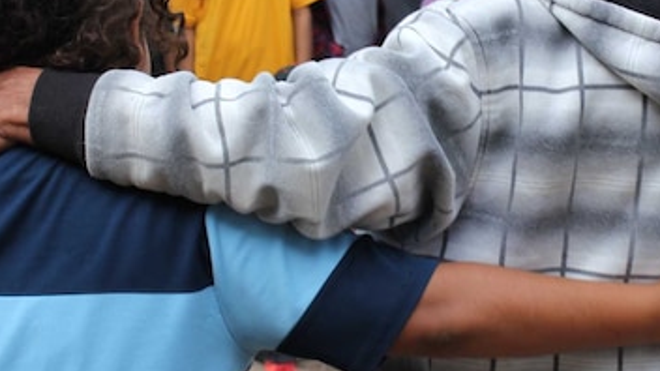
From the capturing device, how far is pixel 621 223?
1866 mm

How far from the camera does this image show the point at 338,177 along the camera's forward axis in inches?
67.5

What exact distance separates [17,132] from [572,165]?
623 mm

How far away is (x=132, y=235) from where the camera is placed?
5.74 ft

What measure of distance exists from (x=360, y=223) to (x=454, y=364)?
26 cm

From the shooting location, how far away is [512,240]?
186 centimetres

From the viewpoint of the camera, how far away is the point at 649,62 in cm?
178

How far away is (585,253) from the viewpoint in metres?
1.87

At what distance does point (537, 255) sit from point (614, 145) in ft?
0.52

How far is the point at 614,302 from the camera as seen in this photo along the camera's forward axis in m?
1.82

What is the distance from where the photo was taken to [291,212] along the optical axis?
5.61 ft

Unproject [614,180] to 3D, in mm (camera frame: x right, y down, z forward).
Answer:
(329, -5, 1847)

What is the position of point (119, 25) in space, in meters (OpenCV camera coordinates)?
(-0.24, -0.18, 1.85)

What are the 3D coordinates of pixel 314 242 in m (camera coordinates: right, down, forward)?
(-0.02, 0.06, 1.77)

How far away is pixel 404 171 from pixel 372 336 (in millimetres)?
186

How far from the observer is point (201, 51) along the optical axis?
6068 millimetres

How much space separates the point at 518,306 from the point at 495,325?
0.03 meters

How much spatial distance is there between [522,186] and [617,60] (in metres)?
0.18
